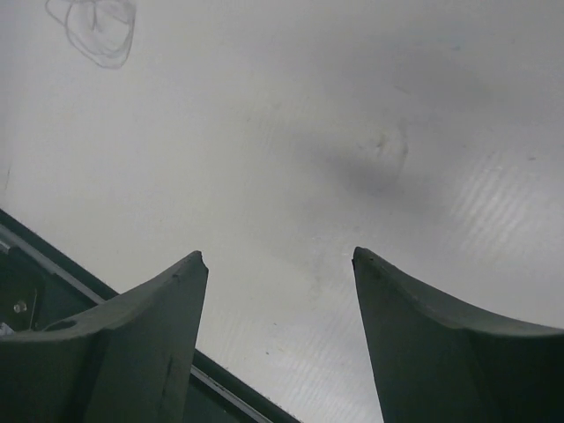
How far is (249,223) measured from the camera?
0.27m

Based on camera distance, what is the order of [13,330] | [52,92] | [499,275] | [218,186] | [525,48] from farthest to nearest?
[13,330] > [52,92] > [218,186] > [499,275] > [525,48]

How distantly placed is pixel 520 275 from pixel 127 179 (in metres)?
0.31

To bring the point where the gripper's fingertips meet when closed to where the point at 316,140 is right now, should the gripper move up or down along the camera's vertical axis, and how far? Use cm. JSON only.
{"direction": "up", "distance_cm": 7.0}

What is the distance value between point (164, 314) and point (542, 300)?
0.724 ft

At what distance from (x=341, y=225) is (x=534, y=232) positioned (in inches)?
4.55

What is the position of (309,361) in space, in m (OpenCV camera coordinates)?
(0.021, 0.116, 0.273)

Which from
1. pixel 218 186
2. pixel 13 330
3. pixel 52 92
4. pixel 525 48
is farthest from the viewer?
pixel 13 330

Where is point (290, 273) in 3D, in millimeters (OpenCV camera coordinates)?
(6, 44, 265)

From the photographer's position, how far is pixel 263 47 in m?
0.24

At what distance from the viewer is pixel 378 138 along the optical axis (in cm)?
22.5

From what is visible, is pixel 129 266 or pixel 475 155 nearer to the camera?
pixel 475 155

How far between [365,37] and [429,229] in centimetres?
13.0

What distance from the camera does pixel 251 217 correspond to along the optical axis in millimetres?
269

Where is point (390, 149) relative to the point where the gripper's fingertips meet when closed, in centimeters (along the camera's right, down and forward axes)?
(7.1, -6.1, 7.4)

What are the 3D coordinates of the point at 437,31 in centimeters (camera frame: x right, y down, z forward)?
(9.1, -11.0, 20.2)

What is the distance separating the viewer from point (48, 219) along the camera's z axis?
0.36 metres

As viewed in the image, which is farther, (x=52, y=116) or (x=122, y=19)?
(x=52, y=116)

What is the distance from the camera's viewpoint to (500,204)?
0.673ft

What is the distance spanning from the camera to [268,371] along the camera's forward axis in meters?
0.29

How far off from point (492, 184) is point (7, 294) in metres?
0.49

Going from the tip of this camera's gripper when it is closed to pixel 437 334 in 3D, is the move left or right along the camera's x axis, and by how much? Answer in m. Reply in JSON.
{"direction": "right", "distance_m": 0.034}

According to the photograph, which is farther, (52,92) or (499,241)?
(52,92)

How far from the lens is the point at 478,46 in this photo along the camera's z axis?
0.20 metres

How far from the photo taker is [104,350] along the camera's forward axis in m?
0.07

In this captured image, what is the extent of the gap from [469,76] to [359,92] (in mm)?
64

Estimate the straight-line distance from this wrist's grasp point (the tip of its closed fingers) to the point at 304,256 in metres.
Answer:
0.11
